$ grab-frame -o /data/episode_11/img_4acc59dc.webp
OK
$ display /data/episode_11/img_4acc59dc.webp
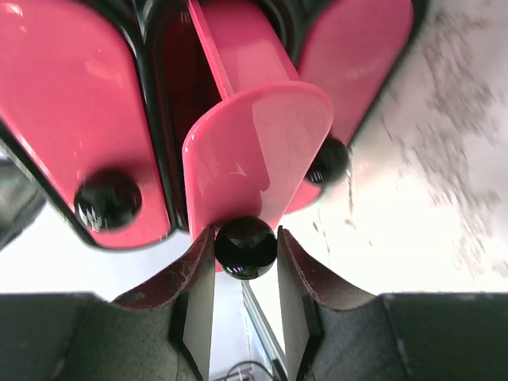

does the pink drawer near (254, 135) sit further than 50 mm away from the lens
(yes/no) Yes
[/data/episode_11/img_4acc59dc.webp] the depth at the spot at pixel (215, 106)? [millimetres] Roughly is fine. 84
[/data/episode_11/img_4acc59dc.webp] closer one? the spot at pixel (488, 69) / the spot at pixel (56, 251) spot at pixel (488, 69)
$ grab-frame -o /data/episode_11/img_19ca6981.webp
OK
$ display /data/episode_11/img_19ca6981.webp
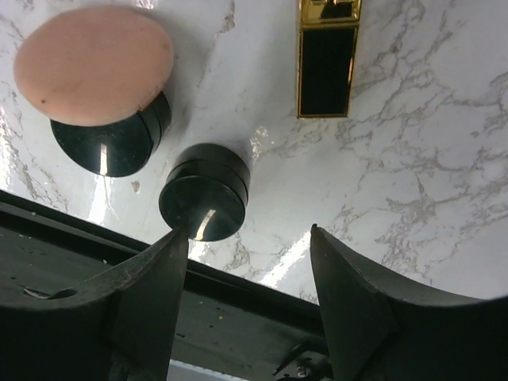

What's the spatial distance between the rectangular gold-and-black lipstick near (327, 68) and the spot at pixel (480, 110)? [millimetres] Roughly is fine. 87
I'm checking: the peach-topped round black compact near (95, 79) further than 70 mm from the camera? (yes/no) Yes
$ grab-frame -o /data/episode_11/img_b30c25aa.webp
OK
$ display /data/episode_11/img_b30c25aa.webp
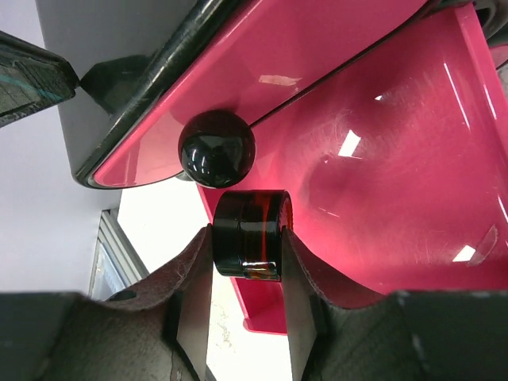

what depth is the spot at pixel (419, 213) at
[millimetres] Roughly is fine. 156
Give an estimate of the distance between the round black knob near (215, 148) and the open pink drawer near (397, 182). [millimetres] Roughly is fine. 100
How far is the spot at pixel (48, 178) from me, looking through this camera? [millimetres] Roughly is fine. 533
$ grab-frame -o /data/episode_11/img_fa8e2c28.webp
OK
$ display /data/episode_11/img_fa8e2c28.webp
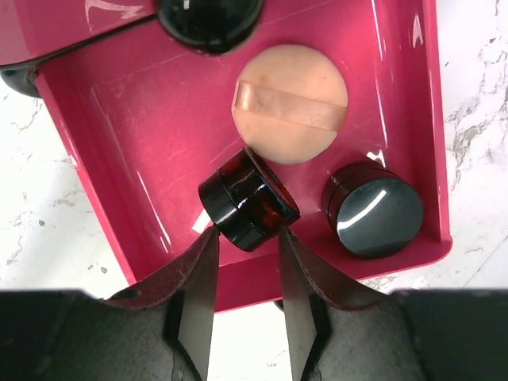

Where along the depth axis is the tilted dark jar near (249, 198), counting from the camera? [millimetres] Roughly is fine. 142
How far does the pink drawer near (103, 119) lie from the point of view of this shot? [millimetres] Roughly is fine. 160
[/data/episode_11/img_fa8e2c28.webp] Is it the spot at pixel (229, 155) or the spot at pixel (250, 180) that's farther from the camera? spot at pixel (229, 155)
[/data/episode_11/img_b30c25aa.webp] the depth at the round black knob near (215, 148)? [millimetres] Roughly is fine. 113
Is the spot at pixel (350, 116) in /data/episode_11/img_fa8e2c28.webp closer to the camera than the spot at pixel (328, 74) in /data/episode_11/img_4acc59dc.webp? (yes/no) No
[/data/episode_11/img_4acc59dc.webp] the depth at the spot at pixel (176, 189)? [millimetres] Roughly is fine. 185
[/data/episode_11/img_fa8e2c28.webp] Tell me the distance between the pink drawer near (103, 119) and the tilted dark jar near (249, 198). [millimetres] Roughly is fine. 88
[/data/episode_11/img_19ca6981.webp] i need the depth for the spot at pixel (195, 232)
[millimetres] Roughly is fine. 168
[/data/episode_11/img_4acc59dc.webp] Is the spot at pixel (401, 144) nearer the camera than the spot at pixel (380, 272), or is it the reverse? spot at pixel (401, 144)
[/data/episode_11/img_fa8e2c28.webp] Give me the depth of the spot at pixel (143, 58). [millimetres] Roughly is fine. 154
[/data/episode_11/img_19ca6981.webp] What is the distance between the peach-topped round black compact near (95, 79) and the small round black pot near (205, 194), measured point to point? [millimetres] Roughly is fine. 67
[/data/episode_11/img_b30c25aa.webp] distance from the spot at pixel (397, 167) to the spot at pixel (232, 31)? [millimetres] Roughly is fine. 116
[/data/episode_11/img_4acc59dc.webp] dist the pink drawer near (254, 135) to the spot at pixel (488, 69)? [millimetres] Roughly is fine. 95
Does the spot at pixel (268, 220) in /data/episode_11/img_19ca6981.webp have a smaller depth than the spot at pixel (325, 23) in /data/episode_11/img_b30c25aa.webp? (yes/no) No
